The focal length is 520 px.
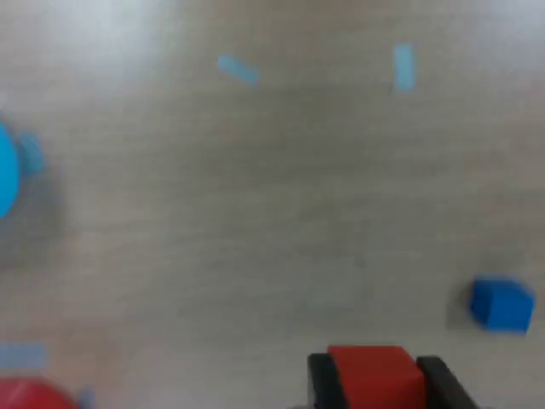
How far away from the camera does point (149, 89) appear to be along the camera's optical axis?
0.950 feet

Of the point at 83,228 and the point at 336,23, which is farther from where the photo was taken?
the point at 83,228

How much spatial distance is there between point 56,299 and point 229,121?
151 mm

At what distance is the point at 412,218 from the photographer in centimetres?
31.3

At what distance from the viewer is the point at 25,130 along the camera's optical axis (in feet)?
0.96

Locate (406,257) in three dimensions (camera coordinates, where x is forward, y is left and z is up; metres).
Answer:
(0.319, -0.083, -0.032)

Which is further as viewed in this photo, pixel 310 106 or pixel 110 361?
pixel 110 361

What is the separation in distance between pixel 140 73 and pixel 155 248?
0.332 ft

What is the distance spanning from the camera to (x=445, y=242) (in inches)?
12.51

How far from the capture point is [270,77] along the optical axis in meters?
0.29

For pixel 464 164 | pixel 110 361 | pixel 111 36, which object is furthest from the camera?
pixel 110 361

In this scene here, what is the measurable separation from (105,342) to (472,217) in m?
0.24

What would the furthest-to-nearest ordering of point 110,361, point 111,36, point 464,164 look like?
1. point 110,361
2. point 464,164
3. point 111,36

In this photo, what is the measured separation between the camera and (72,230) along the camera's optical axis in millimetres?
308

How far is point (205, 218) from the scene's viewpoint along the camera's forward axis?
0.31m

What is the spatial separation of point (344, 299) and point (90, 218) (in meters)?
0.16

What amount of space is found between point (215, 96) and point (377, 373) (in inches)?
7.50

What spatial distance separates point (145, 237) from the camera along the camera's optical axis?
0.31 metres

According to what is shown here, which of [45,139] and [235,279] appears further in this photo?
[235,279]

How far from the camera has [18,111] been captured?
0.952 ft

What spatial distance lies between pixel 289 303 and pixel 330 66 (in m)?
0.14

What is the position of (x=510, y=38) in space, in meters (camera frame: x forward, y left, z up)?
(0.290, -0.132, 0.092)

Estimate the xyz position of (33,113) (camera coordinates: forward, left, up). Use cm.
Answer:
(29.1, 13.2, 5.1)
